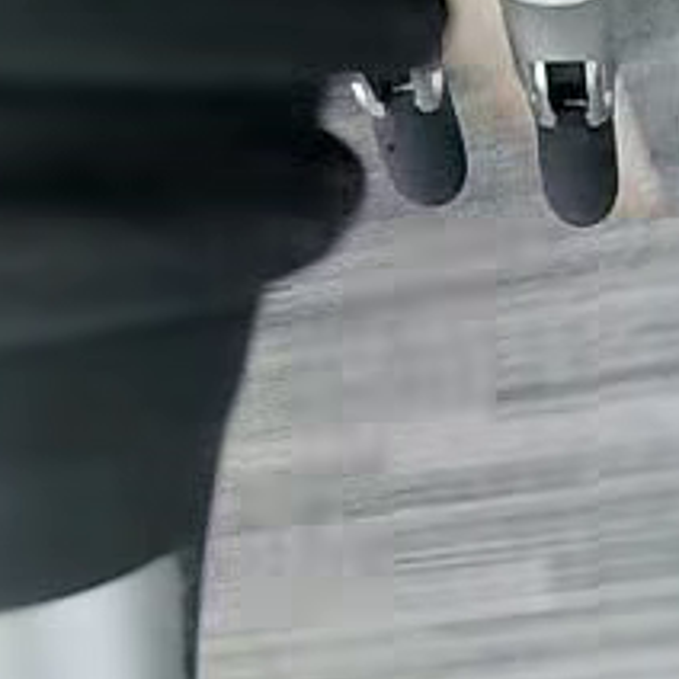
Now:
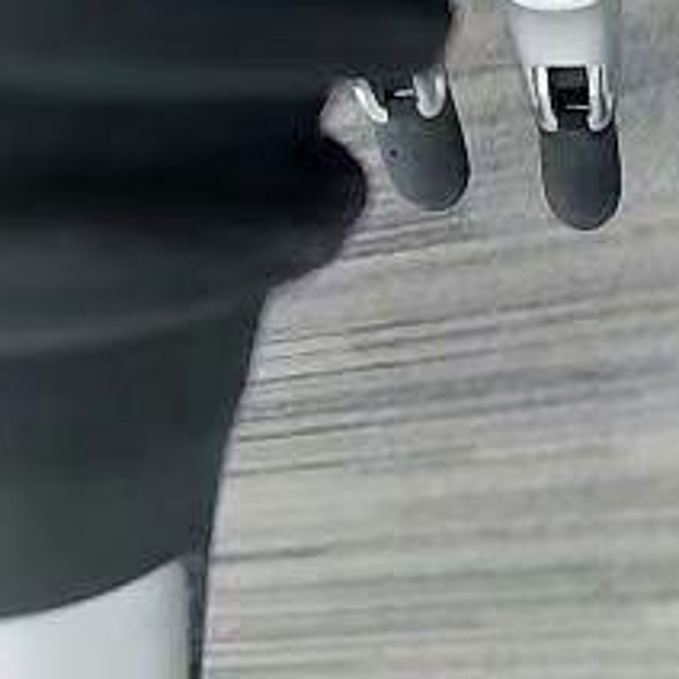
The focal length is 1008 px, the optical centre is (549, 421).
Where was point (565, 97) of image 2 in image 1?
on the gripper
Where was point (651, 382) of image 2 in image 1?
out of view
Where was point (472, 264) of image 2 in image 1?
hidden
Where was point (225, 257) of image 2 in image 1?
on the gripper
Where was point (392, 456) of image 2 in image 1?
out of view
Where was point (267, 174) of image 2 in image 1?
on the gripper
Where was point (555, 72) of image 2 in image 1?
on the gripper
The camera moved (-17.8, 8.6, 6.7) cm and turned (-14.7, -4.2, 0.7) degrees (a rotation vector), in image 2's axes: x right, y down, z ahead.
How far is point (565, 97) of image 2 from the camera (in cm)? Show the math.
In image 1: it moves with the camera, so can't triangulate
Depth ≈ 16.8 cm
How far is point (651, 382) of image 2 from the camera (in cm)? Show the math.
In image 1: out of view, so can't triangulate
Depth ≈ 62.3 cm
